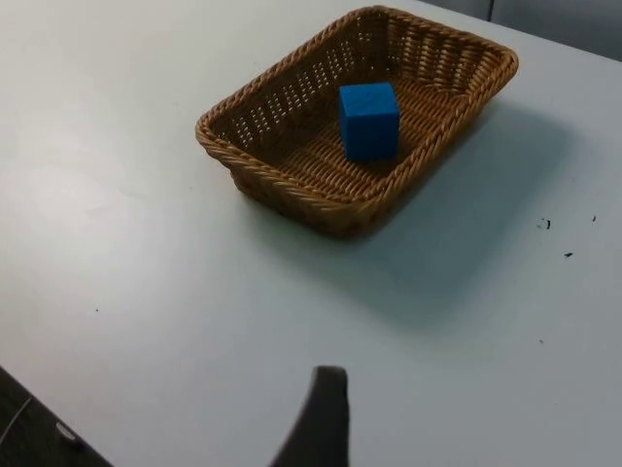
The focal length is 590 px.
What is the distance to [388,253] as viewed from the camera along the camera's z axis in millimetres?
495

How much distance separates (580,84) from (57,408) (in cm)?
59.8

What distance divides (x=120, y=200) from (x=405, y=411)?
32.0cm

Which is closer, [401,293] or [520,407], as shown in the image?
[520,407]

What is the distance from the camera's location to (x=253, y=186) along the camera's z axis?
0.517 metres

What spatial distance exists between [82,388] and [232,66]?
420 millimetres

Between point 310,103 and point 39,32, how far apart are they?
0.396 meters

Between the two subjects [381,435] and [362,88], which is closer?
[381,435]

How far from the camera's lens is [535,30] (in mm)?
775

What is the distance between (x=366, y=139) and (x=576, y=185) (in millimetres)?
195

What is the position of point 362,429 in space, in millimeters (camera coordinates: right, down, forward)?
(34, 118, 393)

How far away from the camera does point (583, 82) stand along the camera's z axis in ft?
2.132

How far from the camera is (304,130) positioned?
59.5cm

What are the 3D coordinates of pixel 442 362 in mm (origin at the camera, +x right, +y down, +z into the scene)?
(95, 80, 425)

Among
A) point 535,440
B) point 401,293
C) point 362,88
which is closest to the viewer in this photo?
point 535,440

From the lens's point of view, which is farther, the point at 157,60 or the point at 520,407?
the point at 157,60

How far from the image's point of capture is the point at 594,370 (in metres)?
0.418

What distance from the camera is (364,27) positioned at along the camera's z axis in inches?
25.31

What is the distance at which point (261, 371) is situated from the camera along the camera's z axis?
42.5 cm

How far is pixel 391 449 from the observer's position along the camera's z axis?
1.259ft

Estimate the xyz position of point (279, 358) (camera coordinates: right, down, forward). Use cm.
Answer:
(-2.2, 7.8, 43.1)

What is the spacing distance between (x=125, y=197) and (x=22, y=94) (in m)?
0.226

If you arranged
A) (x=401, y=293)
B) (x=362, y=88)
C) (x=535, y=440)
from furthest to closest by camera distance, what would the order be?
(x=362, y=88) → (x=401, y=293) → (x=535, y=440)
